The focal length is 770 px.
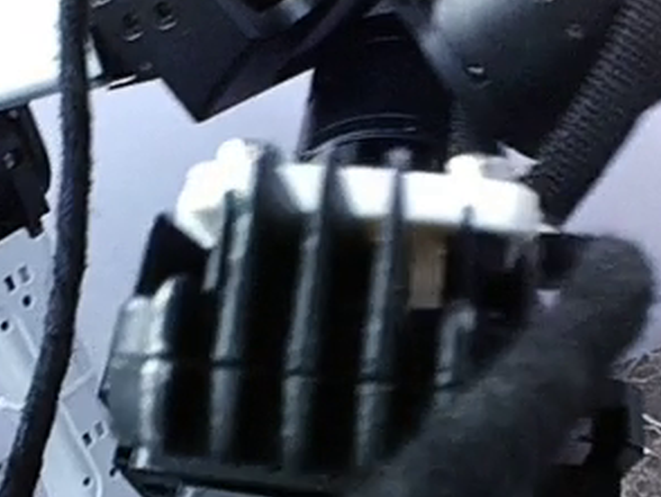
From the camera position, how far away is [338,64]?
18.9 centimetres

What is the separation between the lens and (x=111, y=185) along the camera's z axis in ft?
2.086

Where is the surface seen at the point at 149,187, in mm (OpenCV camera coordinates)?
(-153, -53, 642)

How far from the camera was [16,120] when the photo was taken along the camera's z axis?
1.247 feet

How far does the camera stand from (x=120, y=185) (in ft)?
2.090

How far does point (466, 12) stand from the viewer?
14.8 centimetres

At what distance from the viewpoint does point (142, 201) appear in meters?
0.644

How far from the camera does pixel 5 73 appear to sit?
251 mm

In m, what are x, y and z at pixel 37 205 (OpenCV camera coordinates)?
(-0.155, -0.025, 0.388)

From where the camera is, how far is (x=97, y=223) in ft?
2.113

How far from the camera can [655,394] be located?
2.056ft
